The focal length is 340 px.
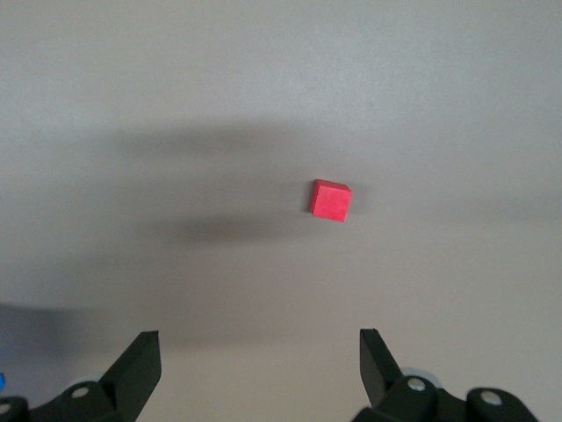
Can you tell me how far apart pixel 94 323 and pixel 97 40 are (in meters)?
0.336

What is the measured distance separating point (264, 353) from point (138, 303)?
17.6 centimetres

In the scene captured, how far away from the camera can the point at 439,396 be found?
100 mm

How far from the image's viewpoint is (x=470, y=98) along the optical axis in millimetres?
361

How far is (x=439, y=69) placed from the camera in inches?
13.90

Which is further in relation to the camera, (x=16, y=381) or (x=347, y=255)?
(x=16, y=381)

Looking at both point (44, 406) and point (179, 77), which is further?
point (179, 77)

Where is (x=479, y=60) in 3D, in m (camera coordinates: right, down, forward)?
(0.204, -0.158, 0.351)

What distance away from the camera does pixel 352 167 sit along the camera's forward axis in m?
0.382

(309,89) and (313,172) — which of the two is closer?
(309,89)

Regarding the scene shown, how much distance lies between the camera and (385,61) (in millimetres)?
351

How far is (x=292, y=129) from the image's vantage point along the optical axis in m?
0.370

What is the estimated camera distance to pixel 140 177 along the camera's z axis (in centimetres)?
38.4

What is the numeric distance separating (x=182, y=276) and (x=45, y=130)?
0.728 ft

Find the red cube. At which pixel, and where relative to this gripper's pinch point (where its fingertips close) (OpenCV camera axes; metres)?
(331, 200), offset (0.062, -0.072, 0.196)

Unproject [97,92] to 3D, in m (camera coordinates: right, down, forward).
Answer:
(-0.196, -0.127, 0.357)

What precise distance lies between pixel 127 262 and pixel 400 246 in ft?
1.089

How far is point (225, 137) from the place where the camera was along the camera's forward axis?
0.372m
